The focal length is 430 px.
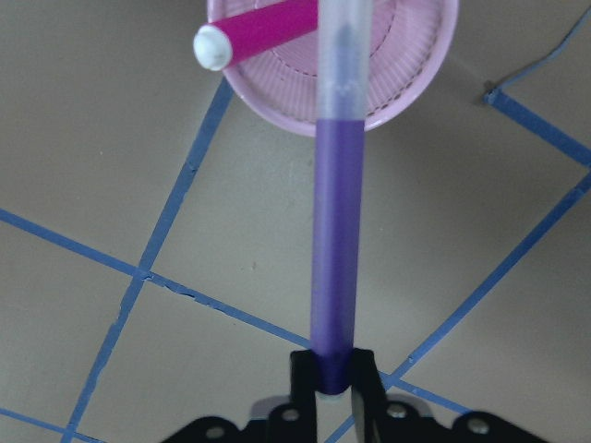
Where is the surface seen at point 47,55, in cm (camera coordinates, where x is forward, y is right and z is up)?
(23.5, -13.9, 9.1)

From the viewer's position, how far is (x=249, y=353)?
0.369m

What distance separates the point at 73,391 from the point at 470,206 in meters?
0.393

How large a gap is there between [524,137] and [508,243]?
7.9cm

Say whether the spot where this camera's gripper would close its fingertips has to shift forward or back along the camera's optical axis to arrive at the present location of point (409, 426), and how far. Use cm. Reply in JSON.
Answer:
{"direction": "back", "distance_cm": 5.3}

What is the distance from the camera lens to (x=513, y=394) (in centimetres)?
38.8

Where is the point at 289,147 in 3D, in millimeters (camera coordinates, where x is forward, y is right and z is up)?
(262, -6, 45)

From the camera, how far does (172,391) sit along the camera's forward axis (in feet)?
1.320

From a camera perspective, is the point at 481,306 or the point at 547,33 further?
the point at 481,306

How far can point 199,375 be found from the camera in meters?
0.388

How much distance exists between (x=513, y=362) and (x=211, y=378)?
26.6 cm

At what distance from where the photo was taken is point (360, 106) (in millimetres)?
124

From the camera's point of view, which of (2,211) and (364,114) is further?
(2,211)

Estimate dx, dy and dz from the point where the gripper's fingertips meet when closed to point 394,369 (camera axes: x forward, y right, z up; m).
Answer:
(0.215, 0.072, -0.072)

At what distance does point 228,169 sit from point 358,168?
0.155 m

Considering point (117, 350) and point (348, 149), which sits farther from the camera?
point (117, 350)

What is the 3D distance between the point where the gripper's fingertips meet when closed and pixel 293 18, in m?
0.139

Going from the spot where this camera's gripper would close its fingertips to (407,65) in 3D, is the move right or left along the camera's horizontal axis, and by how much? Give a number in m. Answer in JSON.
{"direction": "right", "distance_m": 0.037}

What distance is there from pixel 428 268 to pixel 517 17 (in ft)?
0.551

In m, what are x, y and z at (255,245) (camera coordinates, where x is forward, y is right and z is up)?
(0.304, -0.031, -0.017)

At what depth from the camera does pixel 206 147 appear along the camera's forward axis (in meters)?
0.263

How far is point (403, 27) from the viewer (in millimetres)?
201

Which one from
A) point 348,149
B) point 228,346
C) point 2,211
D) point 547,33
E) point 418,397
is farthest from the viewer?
point 418,397

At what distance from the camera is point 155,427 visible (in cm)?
43.7

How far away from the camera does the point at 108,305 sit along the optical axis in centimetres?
34.2

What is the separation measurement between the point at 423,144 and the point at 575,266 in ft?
0.507

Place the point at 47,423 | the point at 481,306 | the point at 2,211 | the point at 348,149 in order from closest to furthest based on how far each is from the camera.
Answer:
the point at 348,149
the point at 2,211
the point at 481,306
the point at 47,423
